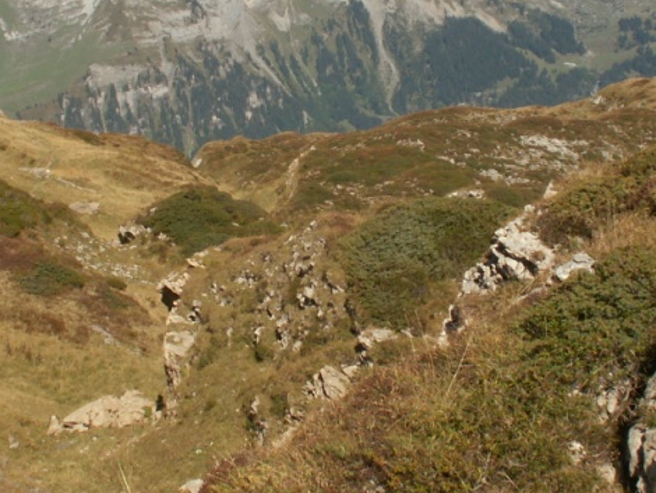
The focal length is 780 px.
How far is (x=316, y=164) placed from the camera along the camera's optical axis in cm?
7289

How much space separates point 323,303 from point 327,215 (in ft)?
21.4

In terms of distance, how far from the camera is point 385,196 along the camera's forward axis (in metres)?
60.6

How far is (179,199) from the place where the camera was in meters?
53.1

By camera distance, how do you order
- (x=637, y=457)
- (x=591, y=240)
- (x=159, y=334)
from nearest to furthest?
(x=637, y=457)
(x=591, y=240)
(x=159, y=334)

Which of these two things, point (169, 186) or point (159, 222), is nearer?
point (159, 222)

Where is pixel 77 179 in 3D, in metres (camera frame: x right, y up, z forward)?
(-20.89, 5.68, 64.19)

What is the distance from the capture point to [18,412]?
26936 mm

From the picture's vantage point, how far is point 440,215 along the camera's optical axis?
23.2 meters

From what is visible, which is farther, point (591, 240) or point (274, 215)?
point (274, 215)

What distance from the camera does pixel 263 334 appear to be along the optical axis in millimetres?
22902

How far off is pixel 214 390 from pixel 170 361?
333 cm

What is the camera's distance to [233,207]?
55.0 metres

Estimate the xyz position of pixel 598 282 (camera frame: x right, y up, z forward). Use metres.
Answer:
(3.98, -0.50, 11.67)

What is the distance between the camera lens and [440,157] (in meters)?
71.4

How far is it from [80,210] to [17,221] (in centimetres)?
1163

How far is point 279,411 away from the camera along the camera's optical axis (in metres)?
18.3

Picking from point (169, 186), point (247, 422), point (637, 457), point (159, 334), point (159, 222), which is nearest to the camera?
point (637, 457)

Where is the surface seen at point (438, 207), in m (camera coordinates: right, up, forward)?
(3.36, 1.24, 23.63)

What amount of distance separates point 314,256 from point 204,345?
14.4 feet

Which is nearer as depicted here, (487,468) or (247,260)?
(487,468)

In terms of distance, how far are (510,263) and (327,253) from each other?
8.65 m

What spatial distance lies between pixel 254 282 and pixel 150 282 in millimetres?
20886
